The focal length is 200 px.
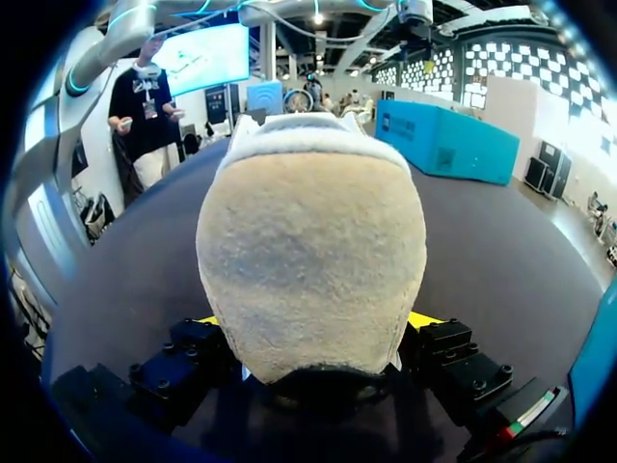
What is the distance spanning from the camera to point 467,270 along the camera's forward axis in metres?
0.157

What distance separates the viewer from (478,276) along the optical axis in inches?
5.91

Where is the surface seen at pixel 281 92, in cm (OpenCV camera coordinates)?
(-63.0, -222.1, 248.3)

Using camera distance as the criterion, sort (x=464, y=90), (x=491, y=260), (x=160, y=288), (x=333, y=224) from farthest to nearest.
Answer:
(x=464, y=90)
(x=491, y=260)
(x=160, y=288)
(x=333, y=224)

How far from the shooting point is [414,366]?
0.236ft

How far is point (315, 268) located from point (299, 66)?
653.2 centimetres

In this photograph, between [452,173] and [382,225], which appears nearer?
[382,225]

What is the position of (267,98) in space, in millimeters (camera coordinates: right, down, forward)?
(-844, -2134, 2521)

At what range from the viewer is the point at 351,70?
436.5cm

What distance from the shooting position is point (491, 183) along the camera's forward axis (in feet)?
1.166

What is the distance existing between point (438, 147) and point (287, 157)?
1.253ft

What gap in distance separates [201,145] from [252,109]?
1308 millimetres

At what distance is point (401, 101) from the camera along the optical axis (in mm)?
396

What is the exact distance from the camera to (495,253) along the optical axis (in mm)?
173

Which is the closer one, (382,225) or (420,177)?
(382,225)

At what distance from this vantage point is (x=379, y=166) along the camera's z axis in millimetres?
46

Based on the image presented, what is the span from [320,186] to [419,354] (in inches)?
3.09

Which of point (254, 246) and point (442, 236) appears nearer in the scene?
point (254, 246)

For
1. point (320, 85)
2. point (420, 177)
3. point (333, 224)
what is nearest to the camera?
point (333, 224)

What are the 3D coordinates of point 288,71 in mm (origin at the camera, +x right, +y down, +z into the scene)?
(-958, -4732, 4325)

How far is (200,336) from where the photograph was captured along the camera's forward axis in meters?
0.064

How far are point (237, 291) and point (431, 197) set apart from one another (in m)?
0.302
